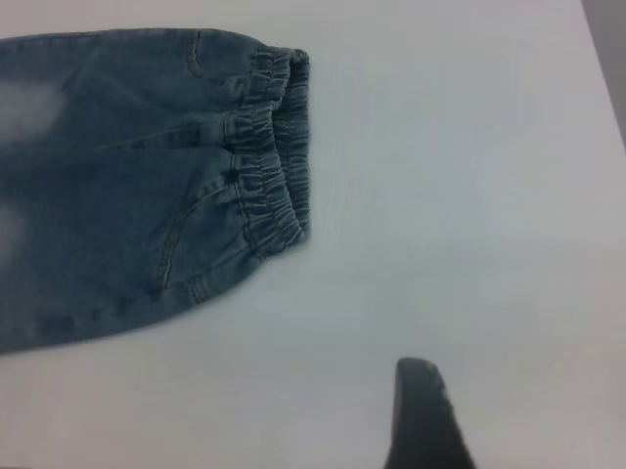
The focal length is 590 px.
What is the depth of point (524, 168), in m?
0.50
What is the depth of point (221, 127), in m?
0.56
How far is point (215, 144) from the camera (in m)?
0.55
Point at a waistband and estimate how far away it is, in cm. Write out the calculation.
Location: (270, 148)
Edges: (233, 152), (307, 152)
Span in pixels = 307 - 233 = 74 px
Real span ~ 6.8 cm
Depth = focal length * real span / span in pixels = 590 * 6.8 / 74 = 54.2 cm
